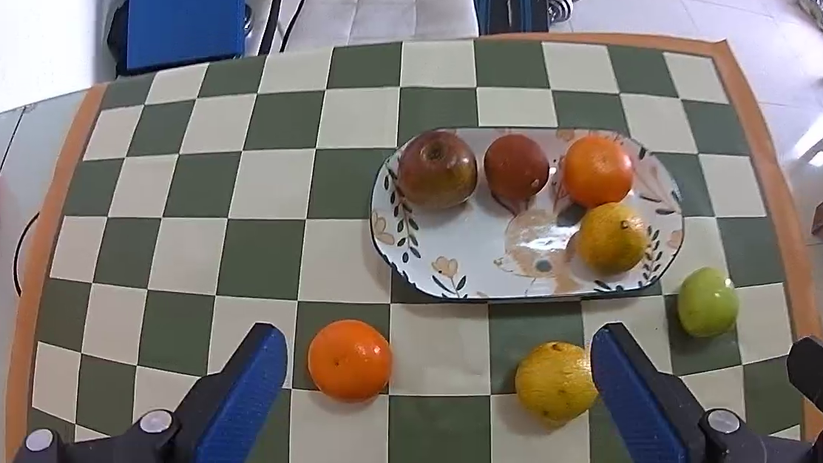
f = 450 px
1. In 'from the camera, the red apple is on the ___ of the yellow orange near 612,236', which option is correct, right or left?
Left.
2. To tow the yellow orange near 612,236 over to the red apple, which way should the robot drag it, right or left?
Left.
